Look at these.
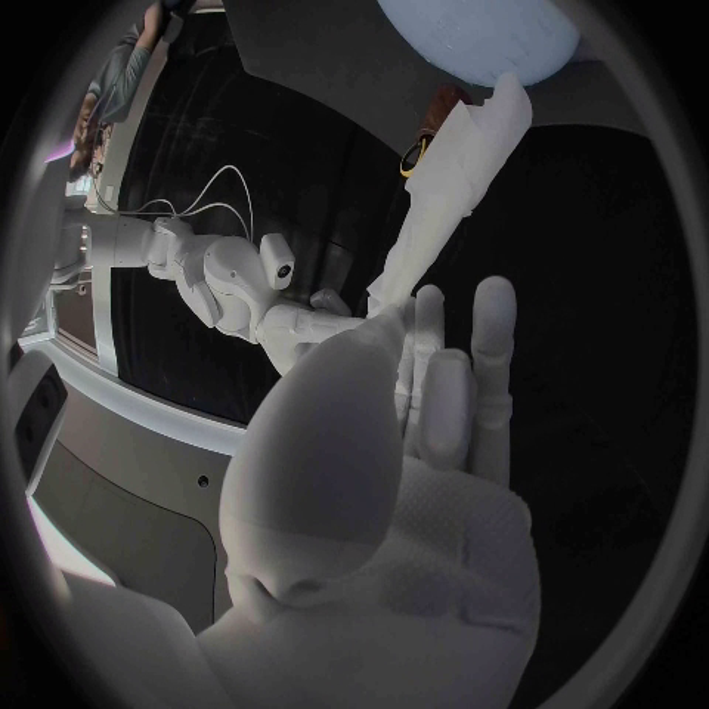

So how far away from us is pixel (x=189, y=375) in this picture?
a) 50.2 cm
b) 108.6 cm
b) 108.6 cm
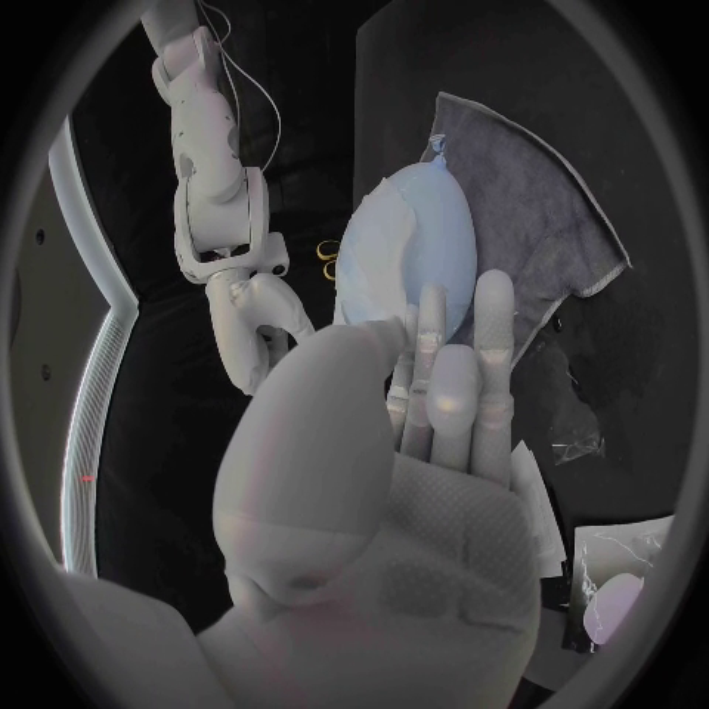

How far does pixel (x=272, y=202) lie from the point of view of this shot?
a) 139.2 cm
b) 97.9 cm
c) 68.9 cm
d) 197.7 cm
b) 97.9 cm
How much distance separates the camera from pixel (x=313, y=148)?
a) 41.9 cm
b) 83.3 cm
b) 83.3 cm
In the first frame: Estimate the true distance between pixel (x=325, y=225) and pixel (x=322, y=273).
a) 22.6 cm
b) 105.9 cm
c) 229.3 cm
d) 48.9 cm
a) 22.6 cm
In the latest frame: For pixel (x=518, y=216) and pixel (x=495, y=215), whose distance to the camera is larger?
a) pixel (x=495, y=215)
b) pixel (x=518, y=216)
a) pixel (x=495, y=215)
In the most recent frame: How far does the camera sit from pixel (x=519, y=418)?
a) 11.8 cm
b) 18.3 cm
b) 18.3 cm
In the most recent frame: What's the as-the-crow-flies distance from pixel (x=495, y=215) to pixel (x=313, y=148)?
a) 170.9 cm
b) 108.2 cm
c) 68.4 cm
b) 108.2 cm
